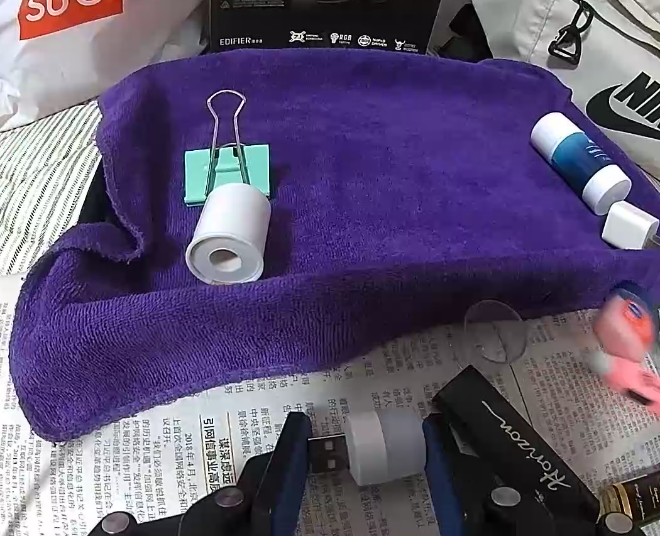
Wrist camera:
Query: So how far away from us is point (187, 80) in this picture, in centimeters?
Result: around 22.7 cm
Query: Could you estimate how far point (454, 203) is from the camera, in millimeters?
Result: around 196 mm
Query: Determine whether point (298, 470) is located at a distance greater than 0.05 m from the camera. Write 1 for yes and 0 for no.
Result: 1
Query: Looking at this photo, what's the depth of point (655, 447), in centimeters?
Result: around 11.8 cm
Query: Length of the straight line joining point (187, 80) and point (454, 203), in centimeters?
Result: around 18.9 cm
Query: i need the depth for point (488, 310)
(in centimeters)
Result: around 14.1 cm
